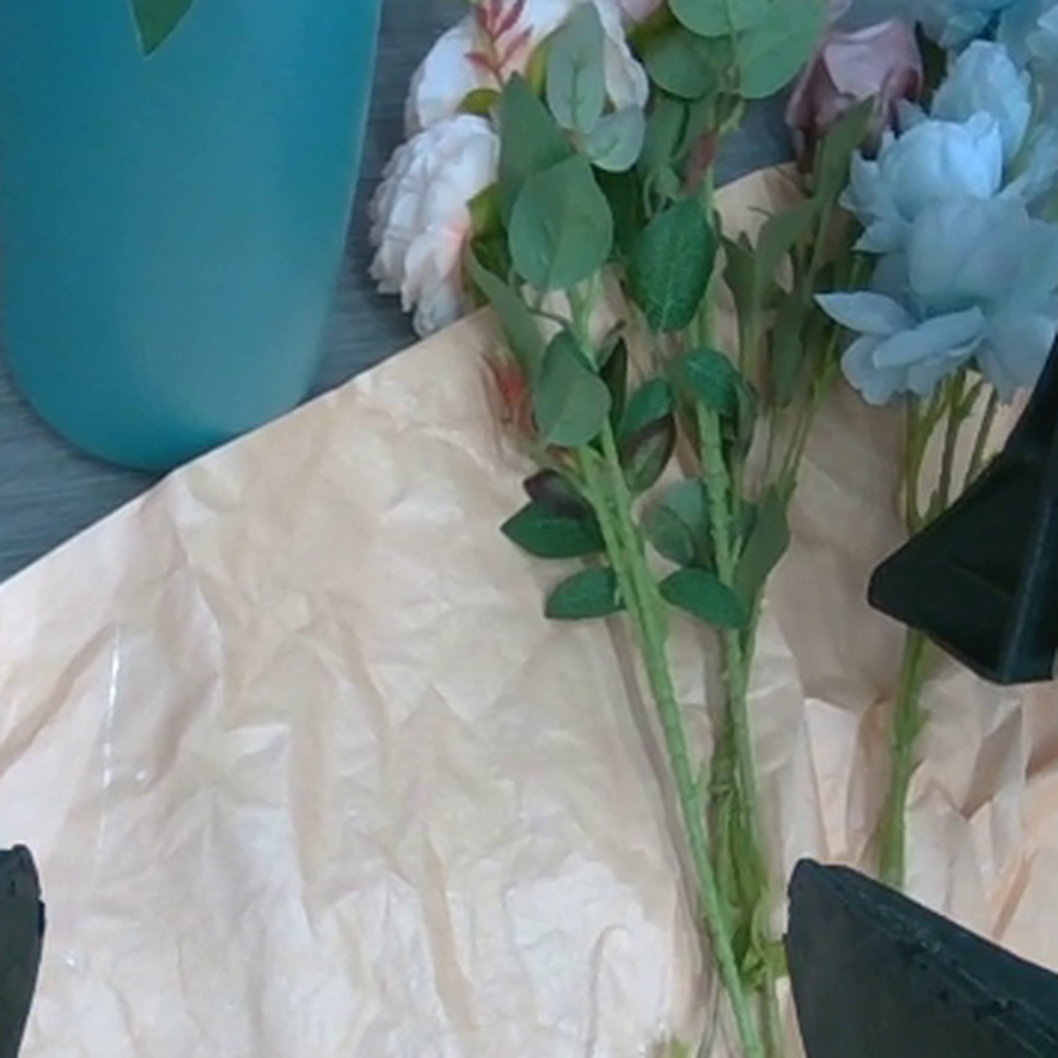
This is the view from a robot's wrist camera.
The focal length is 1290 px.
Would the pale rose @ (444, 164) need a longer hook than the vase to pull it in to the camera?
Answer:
Yes
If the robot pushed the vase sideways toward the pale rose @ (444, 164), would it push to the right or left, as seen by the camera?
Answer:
Right
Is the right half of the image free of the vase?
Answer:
Yes
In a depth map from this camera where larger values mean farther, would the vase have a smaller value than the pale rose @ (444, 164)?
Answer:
Yes
